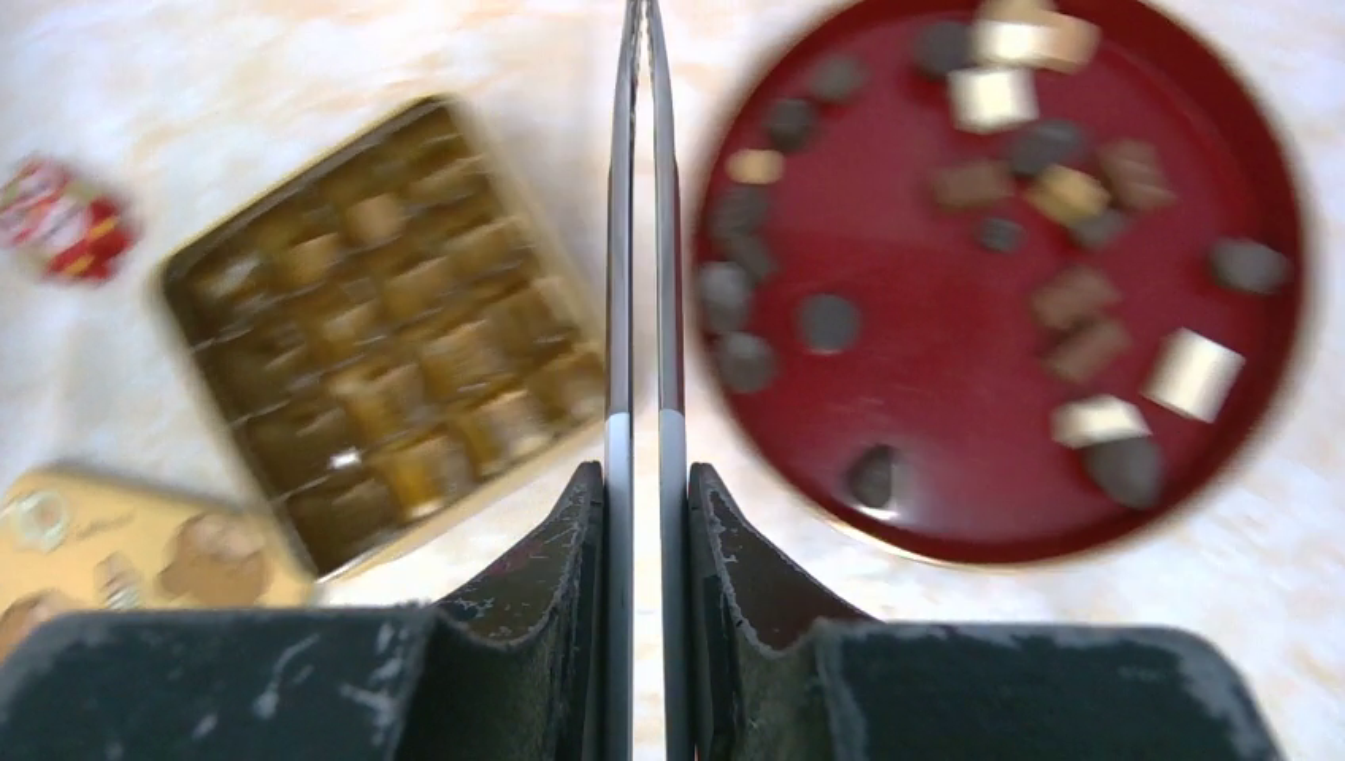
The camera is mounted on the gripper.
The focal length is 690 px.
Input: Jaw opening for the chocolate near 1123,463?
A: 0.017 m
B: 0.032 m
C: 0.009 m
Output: B
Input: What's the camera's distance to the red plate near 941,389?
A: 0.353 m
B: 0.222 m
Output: A
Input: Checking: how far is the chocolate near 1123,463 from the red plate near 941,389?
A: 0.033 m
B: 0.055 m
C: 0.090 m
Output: C
